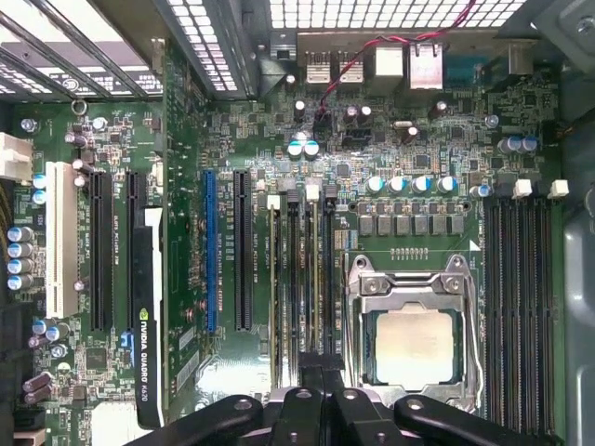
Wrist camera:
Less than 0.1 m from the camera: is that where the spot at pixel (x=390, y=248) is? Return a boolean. false
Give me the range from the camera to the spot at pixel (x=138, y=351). about 0.143 m
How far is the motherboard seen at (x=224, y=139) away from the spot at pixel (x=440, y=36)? about 0.126 m
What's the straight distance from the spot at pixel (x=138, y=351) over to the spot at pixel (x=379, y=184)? about 0.144 m
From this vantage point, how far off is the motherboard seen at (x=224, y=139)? about 0.214 m
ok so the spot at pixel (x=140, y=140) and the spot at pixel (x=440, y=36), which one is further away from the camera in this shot the spot at pixel (x=140, y=140)
